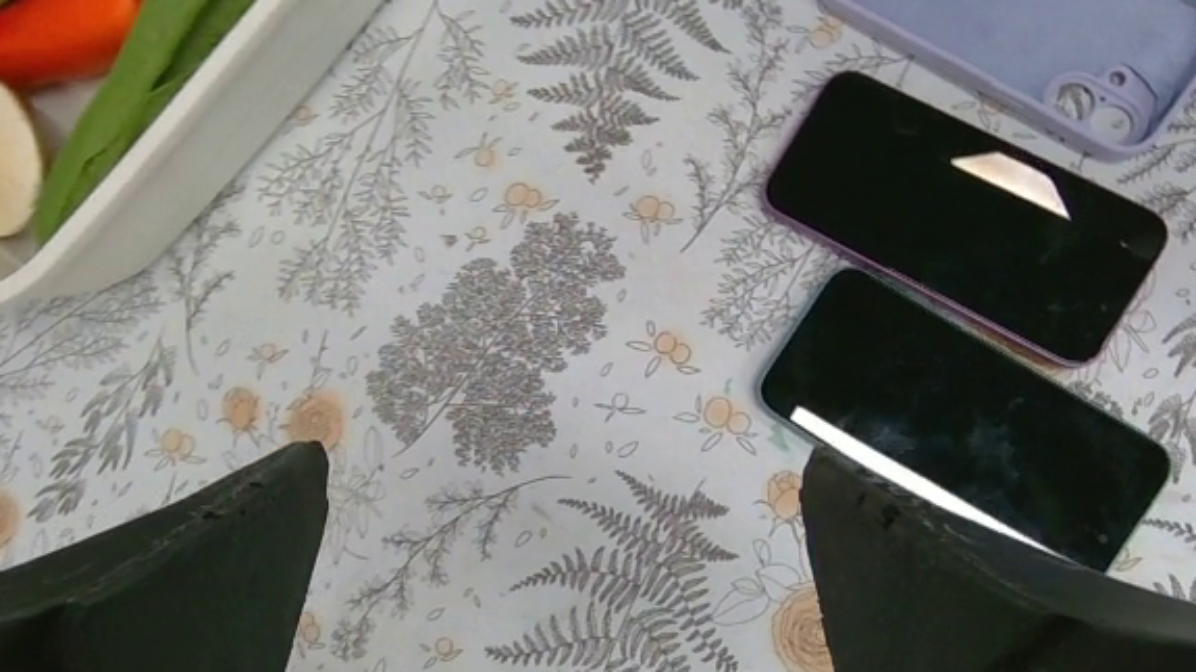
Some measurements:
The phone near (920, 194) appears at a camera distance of 13.0 in.
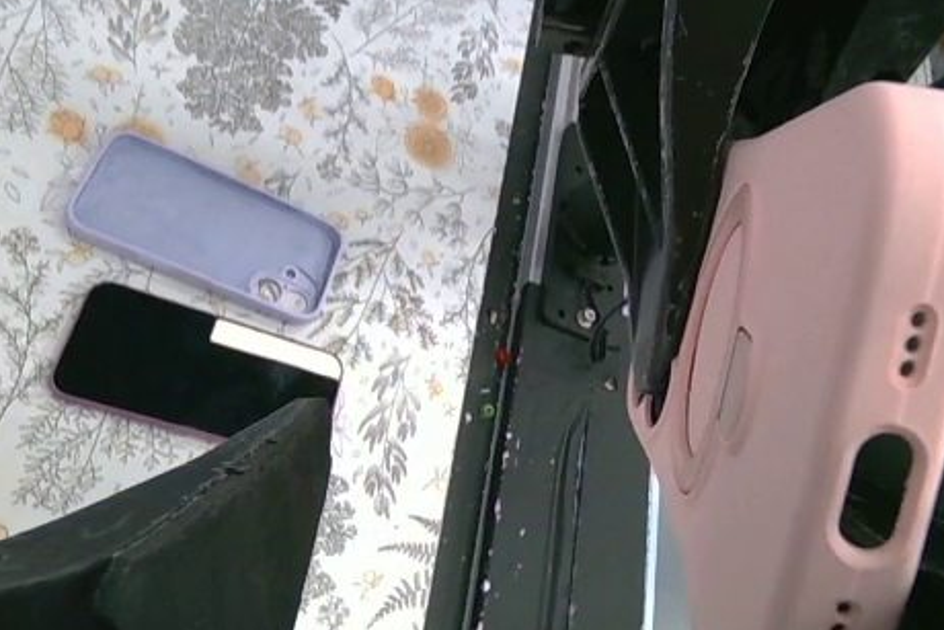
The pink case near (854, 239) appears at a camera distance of 2.9 in.
